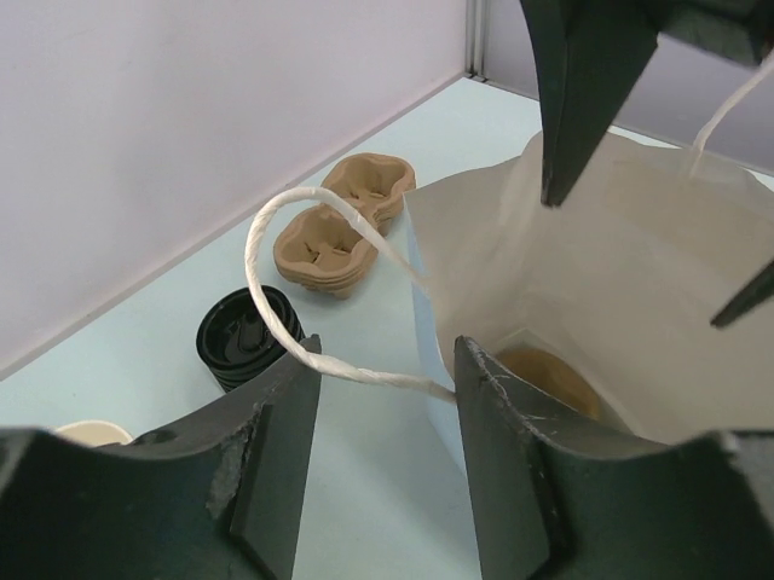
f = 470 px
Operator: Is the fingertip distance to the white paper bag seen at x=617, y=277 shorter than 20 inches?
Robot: Yep
